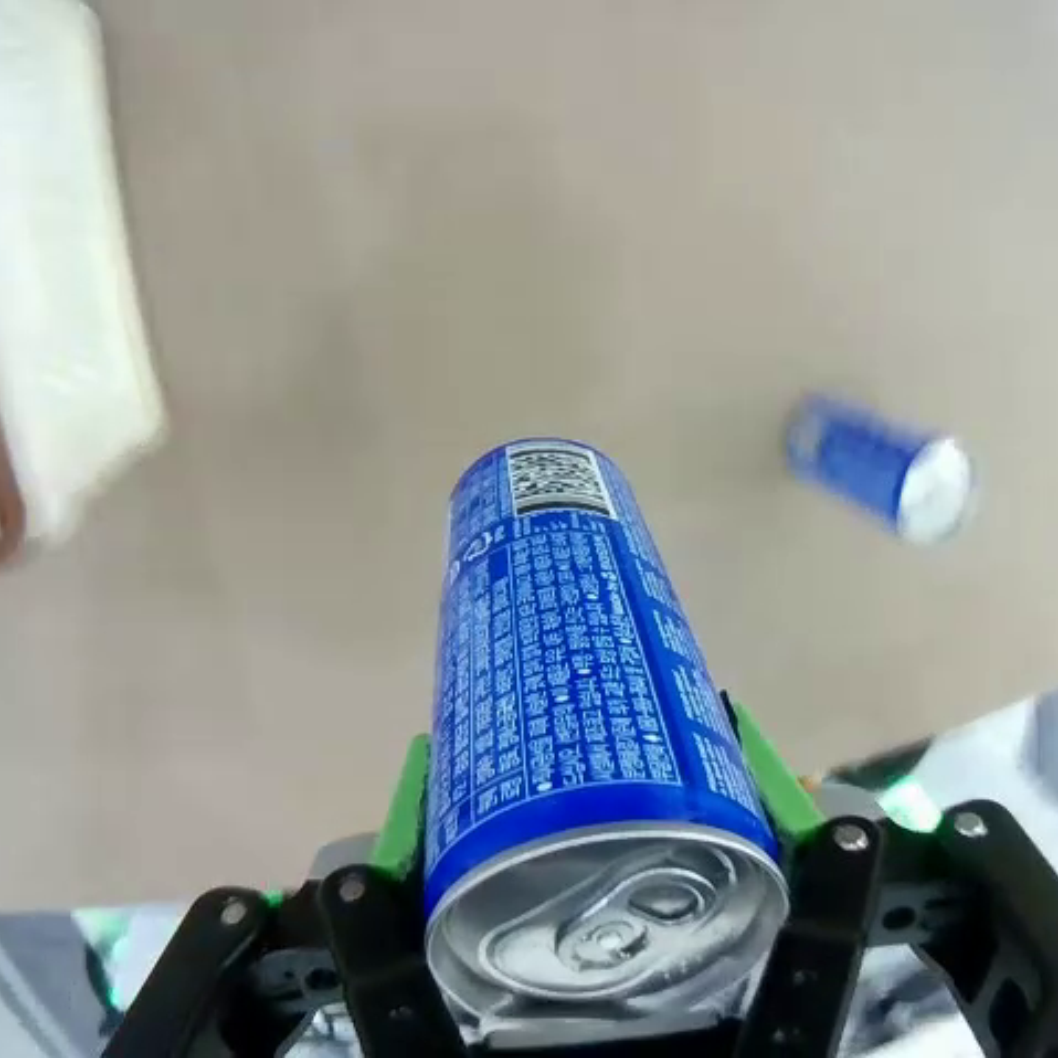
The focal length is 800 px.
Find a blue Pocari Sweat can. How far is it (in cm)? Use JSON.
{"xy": [606, 882], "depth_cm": 9.3}
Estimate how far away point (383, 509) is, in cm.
45.7
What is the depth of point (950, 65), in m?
0.39
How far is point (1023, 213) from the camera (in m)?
0.44
